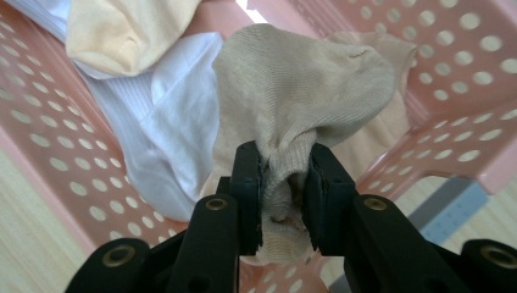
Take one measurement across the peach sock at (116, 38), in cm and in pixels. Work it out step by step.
Real span ≈ 7.0 cm
Edge pixels: (66, 38), (177, 38)
Apparent span = 177 − 66 = 111 px
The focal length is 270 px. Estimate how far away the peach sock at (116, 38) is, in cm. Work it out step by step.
Distance from the camera = focal length × real span ÷ apparent span = 270 × 7.0 ÷ 111 = 17.0 cm
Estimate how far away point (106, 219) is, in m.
0.126
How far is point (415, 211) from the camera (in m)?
0.121
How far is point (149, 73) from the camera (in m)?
0.185
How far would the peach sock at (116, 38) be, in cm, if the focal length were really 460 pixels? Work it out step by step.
Distance from the camera = focal length × real span ÷ apparent span = 460 × 7.0 ÷ 111 = 29.0 cm
